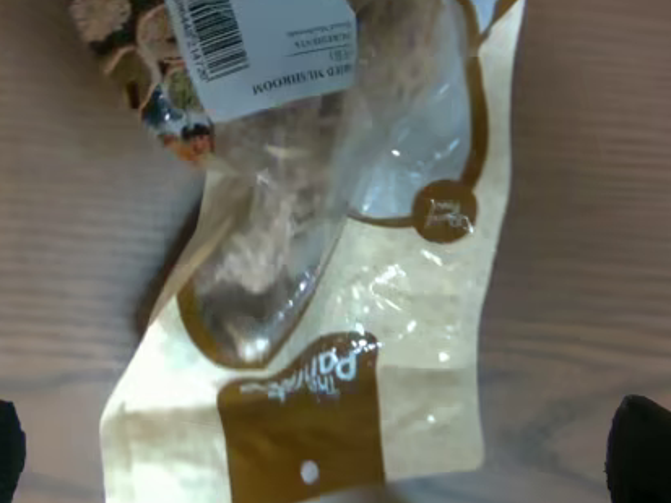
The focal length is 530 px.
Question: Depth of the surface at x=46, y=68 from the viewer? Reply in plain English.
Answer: Roughly 0.18 m.

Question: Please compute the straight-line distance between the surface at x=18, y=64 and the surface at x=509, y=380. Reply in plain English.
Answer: I'd say 0.23 m.

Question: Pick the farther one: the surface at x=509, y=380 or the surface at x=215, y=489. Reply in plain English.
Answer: The surface at x=509, y=380.

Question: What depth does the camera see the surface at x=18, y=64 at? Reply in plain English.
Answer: The camera is 0.17 m from the surface at x=18, y=64.

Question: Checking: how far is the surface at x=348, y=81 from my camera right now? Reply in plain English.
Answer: Estimated at 0.15 m.

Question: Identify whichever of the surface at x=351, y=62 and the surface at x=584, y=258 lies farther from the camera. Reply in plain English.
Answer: It's the surface at x=584, y=258.

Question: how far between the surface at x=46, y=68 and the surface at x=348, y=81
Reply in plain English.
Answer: My estimate is 0.11 m.

